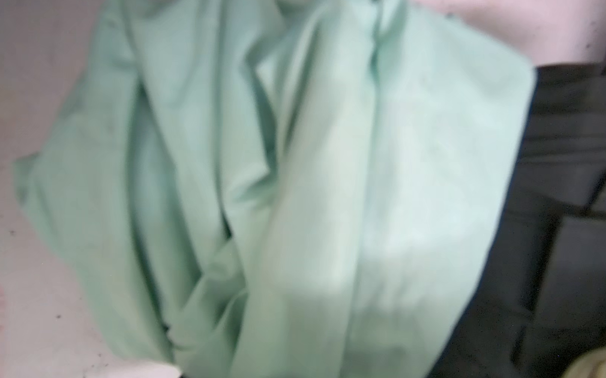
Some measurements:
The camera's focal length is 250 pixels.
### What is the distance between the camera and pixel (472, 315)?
It's 3.0 inches away.

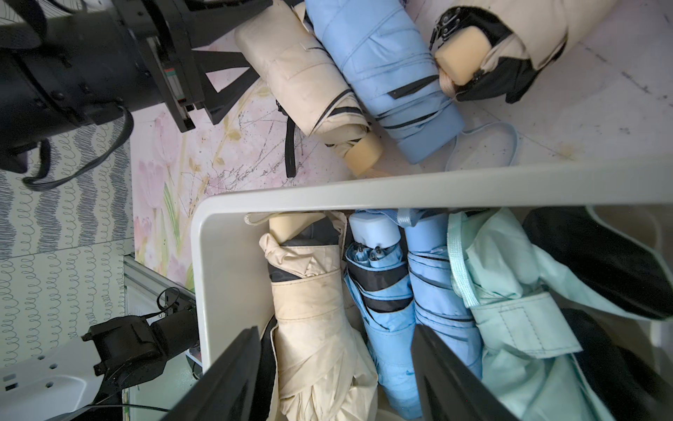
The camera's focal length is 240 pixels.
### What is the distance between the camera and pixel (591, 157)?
It's 6.8 inches away.

